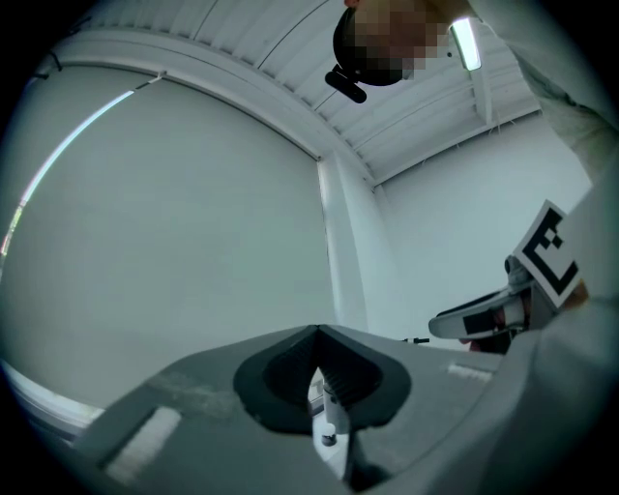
Next: depth of the spot at x=309, y=132 minus depth of the point at x=317, y=334.
112.4cm
Give the depth of the spot at x=324, y=182 relative to the camera.
130.3cm
Between the spot at x=398, y=147 and the spot at x=213, y=173, which is nearer the lens?
the spot at x=213, y=173
Relative to the camera, is the spot at x=210, y=159 nearer than the spot at x=400, y=149? Yes or no?
yes
